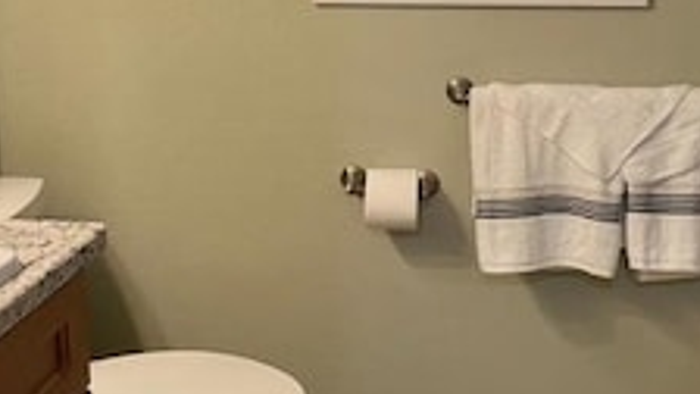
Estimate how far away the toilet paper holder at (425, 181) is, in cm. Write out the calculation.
Edges: (338, 180), (440, 184)
Real size ≈ 21.6 cm
Size in pixels = √((440 − 338)² + (184 − 180)²) = 102 px
Focal length ≈ 890 px
Depth = focal length × real size / size in pixels = 890 × 21.6 / 102 = 188.5 cm
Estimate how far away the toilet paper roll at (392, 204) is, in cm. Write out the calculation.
Edges: (392, 168), (392, 232)
Real size ≈ 13.1 cm
Size in pixels = 232 − 168 = 64 px
Depth = focal length × real size / size in pixels = 890 × 13.1 / 64 = 182.2 cm
